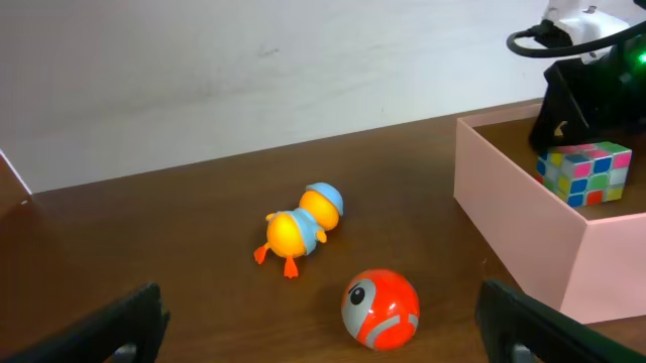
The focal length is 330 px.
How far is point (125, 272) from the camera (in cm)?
38.8
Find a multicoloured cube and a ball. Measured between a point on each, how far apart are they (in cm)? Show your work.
Multicoloured cube: pixel (581, 170), depth ≈ 29.0 cm
Ball: pixel (380, 306), depth ≈ 22.5 cm
Offset across the image ≈ 21.4 cm
Depth offset = 29.0 − 22.5 = 6.5 cm
Total distance = √(offset across the image² + depth offset²) = √(21.4² + 6.5²) = 22.4 cm
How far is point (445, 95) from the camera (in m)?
0.608
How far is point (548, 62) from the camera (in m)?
0.590
